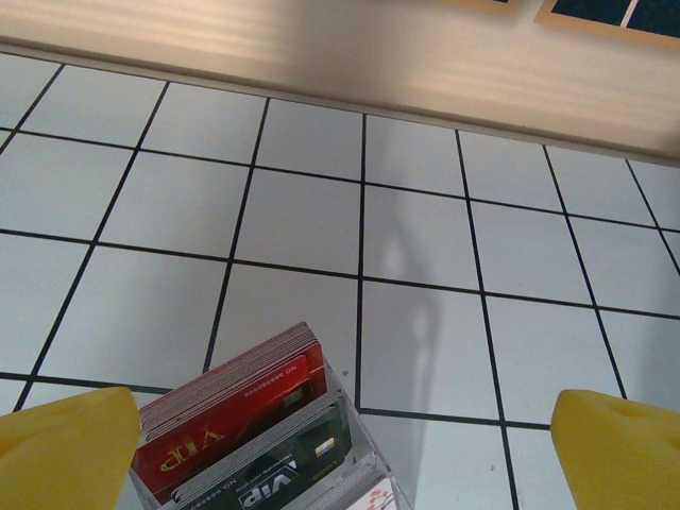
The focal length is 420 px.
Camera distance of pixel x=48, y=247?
That's 11.7 inches.
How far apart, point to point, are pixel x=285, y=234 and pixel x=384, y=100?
Roughly 8.6 inches in a straight line.
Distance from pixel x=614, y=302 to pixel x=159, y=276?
It's about 14.4 inches.
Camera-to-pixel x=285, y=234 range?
Around 13.3 inches.
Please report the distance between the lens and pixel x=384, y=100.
That's 18.1 inches.
